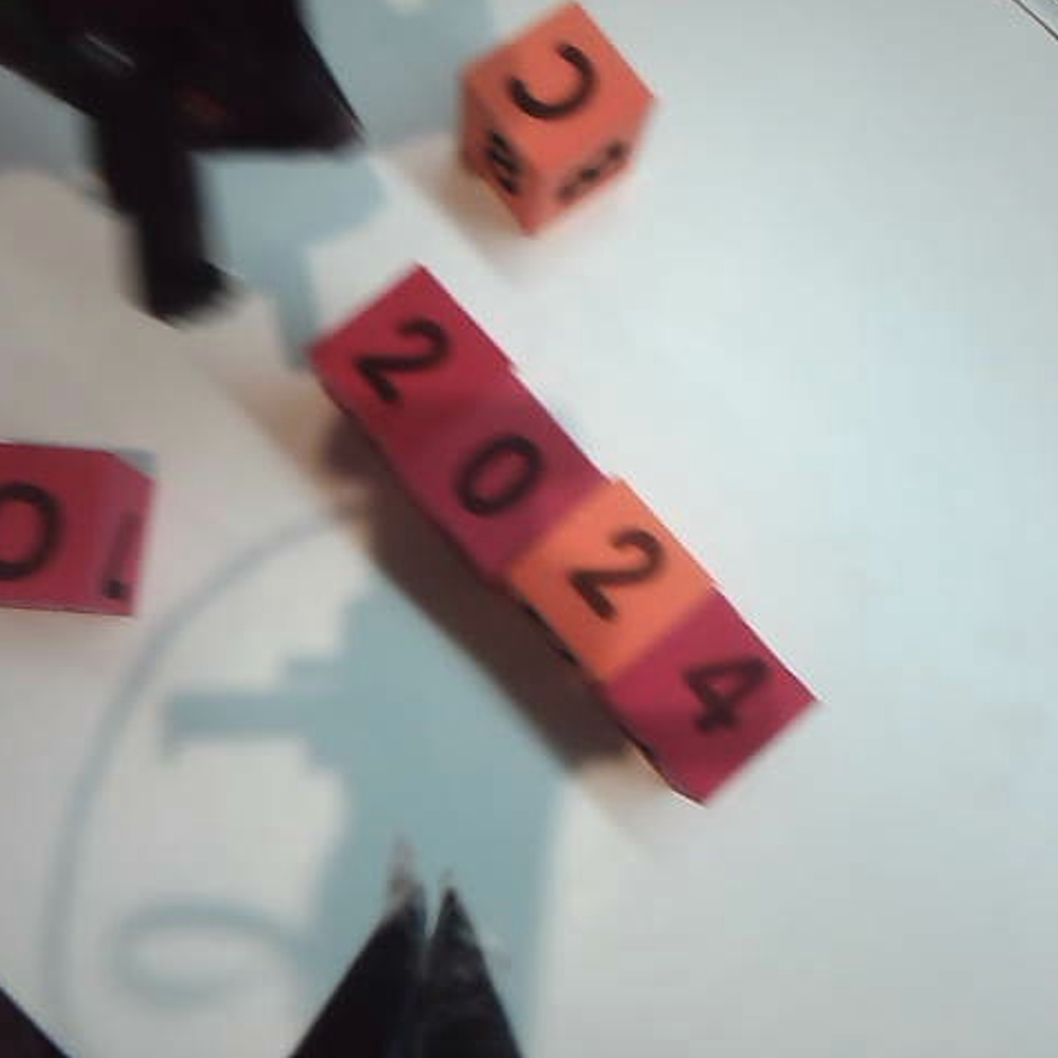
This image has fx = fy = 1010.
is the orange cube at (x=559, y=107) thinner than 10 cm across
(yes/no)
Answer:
Yes.
